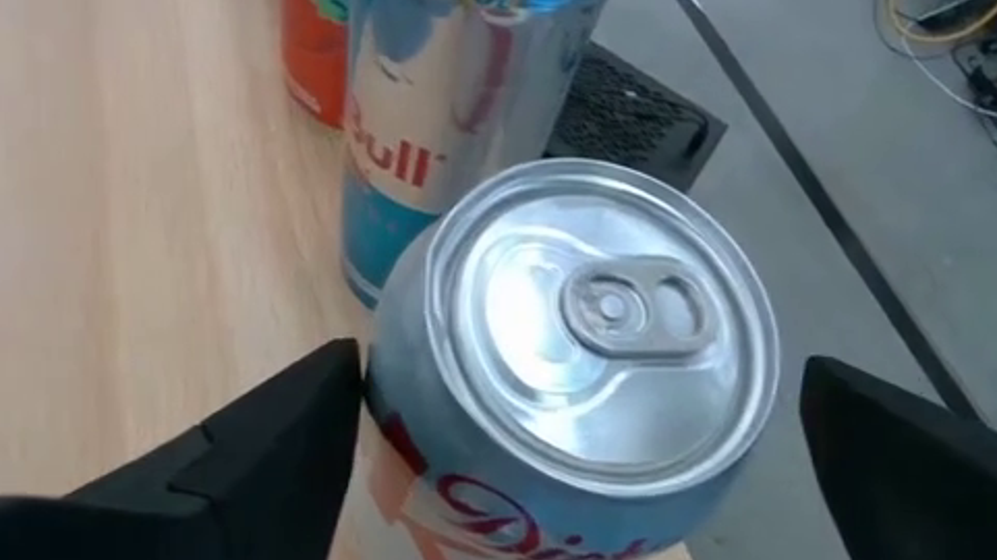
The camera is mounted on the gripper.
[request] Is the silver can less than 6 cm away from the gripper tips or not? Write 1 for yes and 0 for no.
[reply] 1
